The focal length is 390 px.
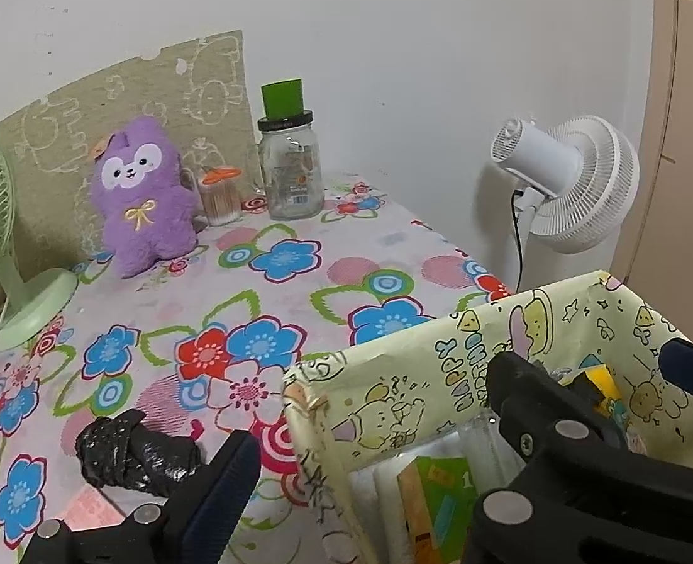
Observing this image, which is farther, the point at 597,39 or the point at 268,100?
the point at 597,39

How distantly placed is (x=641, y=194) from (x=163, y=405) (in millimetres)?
1269

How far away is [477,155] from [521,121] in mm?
169

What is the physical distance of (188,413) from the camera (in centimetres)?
27.0

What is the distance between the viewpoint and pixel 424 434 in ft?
0.658

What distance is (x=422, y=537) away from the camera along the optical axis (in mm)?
140

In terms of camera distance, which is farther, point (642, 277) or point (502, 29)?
point (642, 277)

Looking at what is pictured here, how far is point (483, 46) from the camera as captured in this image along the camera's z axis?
626 millimetres

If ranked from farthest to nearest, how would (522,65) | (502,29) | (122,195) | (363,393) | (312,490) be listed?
1. (522,65)
2. (502,29)
3. (122,195)
4. (363,393)
5. (312,490)

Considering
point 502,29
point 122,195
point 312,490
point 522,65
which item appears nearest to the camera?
point 312,490

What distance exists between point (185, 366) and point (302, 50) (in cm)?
50.1

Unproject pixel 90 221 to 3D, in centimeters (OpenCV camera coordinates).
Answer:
(-42.7, -11.2, 53.6)

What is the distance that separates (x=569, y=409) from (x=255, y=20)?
63.4cm

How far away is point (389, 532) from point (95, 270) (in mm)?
558

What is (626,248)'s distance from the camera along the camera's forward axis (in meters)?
1.019

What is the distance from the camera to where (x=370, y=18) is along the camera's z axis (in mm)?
543

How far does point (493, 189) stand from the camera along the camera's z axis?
32.15 inches

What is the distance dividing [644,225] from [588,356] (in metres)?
1.066

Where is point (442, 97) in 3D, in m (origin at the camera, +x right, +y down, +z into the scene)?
(0.170, -0.355, 0.663)

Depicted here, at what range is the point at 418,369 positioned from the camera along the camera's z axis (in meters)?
0.176

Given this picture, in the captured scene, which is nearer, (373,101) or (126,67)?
(126,67)

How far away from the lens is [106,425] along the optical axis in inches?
9.00

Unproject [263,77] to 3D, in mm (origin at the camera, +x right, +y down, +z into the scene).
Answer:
(-138, -325, 544)
